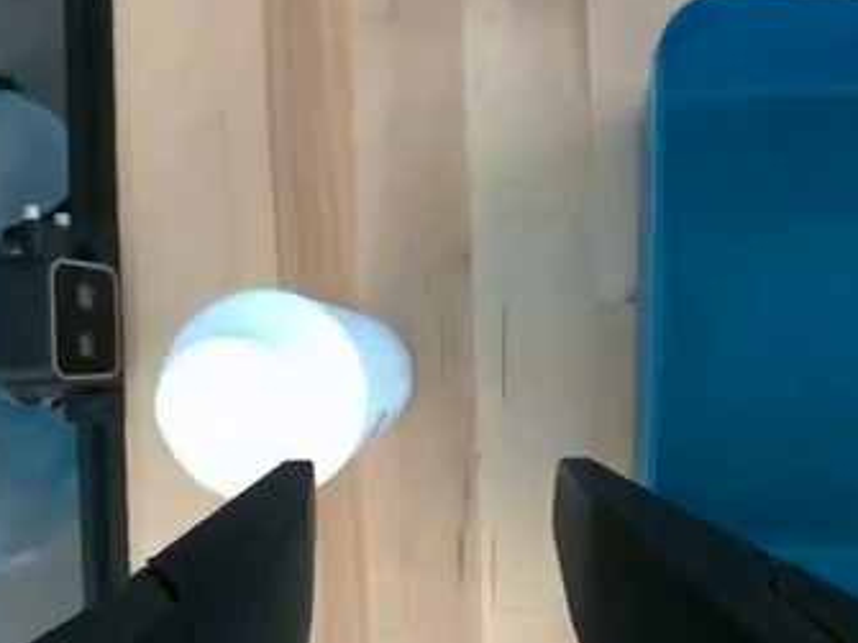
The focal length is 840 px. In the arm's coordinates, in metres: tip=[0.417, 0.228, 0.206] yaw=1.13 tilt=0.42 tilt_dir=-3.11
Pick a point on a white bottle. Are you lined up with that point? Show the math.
White bottle: at (257, 393)
Spot straight below the gripper: (514, 418)
Gap right in the image ≈ -0.045 m
Gap up in the image ≈ 0.013 m
Image right, in the arm's axes = (cos(yaw), sin(yaw)) = (cos(1.13), sin(1.13)) = (0.427, 0.904)
Image up, in the arm's axes = (-sin(yaw), cos(yaw)) = (-0.904, 0.427)
Move = gap right × image right + gap up × image up = -0.045 × (0.427, 0.904) + 0.013 × (-0.904, 0.427) = (-0.031, -0.035) m
New position = tip + move = (0.417, 0.228) + (-0.031, -0.035) = (0.386, 0.193) m
Length of the move = √((-0.031)² + (-0.035)²) = 0.047 m
Lined up (within 0.02 m)? 0.047 ≥ 0.02, so no
